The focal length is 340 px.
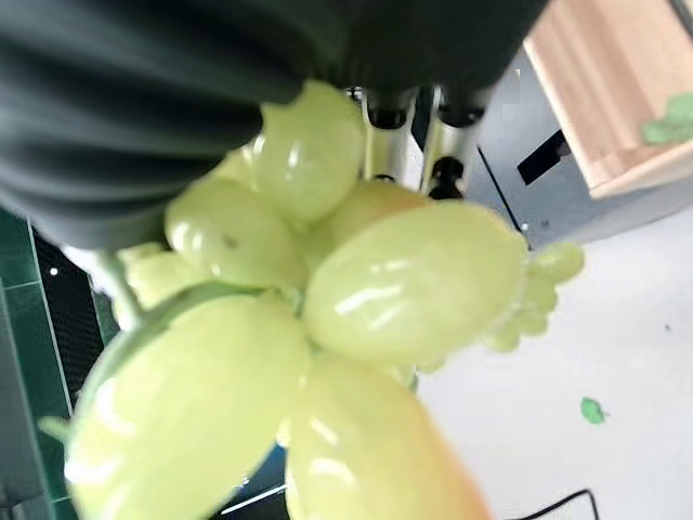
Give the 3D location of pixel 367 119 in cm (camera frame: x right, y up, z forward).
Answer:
(1.2, 5.2, 11.3)

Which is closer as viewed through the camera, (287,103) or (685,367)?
(287,103)

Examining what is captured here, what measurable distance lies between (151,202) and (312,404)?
55 millimetres

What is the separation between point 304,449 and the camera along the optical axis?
0.244 ft

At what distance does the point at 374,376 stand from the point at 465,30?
7.2cm

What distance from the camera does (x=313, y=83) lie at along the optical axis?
0.233ft

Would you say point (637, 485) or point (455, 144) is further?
point (637, 485)

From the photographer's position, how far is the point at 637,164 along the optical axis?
0.339 metres

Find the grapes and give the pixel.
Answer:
(324, 314)

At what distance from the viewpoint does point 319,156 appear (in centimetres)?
7.4

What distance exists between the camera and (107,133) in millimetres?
52

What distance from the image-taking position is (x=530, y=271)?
126 millimetres

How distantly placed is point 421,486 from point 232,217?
6.8 cm

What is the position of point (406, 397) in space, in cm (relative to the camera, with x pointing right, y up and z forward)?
(1.7, -2.7, 7.8)

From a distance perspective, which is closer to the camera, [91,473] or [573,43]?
[91,473]

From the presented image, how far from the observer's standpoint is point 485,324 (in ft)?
0.239

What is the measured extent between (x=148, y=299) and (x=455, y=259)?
0.222 feet

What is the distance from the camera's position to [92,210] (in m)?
0.065
